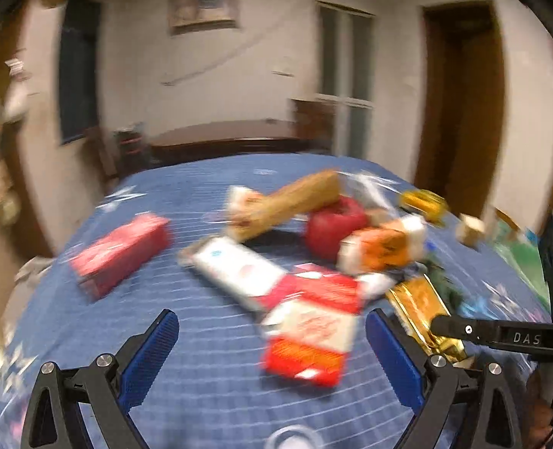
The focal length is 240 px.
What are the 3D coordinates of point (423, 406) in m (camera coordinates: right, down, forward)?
(0.042, 0.049, 0.040)

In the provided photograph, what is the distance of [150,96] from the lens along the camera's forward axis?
174.3 centimetres

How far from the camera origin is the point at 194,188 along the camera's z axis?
1.558 ft

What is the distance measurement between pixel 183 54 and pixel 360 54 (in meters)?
1.75

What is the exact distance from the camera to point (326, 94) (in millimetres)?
2086

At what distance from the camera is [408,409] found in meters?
0.11

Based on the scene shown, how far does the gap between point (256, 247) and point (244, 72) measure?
6.906 feet

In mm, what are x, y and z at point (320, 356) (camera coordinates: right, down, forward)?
(31, 91, 143)

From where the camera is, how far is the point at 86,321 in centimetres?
17.3

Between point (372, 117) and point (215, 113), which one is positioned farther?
point (372, 117)

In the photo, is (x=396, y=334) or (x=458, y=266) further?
(x=458, y=266)

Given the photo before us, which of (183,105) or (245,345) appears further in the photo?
(183,105)

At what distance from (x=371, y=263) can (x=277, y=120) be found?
1943mm

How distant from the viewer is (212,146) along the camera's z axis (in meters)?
0.99

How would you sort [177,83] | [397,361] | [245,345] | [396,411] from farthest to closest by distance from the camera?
[177,83]
[245,345]
[396,411]
[397,361]

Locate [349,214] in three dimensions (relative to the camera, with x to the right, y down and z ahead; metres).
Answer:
(0.082, -0.013, 0.258)

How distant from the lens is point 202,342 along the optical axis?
0.17m

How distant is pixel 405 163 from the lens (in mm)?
2007

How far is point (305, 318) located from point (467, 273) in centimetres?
26.9

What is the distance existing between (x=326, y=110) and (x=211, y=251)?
1979 millimetres

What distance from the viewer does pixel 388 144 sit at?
2236 mm

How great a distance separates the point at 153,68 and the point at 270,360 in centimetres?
244.0

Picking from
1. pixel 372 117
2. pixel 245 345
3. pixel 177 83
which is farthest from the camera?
pixel 372 117
